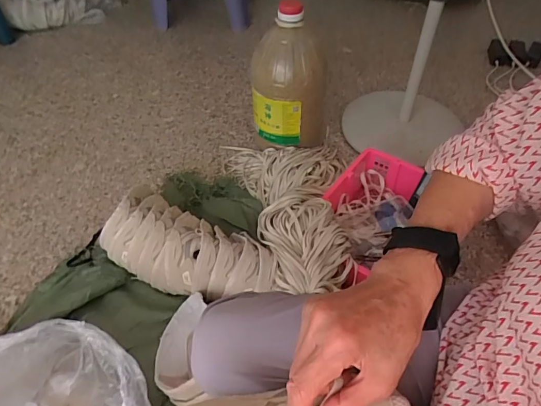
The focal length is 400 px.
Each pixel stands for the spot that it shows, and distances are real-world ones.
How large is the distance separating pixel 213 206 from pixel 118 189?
281 mm

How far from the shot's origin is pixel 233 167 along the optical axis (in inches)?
47.46

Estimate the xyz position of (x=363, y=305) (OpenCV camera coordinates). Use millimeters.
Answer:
(70, 77, 297)

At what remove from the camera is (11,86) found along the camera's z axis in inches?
52.51

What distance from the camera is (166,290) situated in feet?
2.840

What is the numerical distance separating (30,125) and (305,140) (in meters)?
0.842

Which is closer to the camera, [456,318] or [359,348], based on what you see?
[359,348]

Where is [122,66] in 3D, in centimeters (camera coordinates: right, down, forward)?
(-52.0, -47.9, 143.9)

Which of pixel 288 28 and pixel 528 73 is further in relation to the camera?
pixel 528 73

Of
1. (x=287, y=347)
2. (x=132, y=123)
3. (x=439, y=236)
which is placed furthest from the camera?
(x=132, y=123)

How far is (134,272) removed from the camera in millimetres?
890

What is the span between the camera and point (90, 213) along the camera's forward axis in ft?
3.455

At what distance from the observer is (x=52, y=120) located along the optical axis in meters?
1.277

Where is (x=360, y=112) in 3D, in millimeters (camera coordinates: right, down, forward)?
(330, -329, 1451)

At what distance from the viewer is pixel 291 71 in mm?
1165

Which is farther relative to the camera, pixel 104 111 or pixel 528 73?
pixel 528 73

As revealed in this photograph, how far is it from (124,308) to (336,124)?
0.972m

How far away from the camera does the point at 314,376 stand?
27.1 centimetres

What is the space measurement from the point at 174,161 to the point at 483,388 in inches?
40.96

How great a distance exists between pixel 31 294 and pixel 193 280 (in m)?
0.367

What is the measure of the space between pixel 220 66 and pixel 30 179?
0.824m

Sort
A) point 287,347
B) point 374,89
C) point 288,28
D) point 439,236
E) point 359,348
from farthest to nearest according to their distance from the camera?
point 374,89, point 288,28, point 287,347, point 439,236, point 359,348

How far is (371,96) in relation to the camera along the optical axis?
64.69 inches
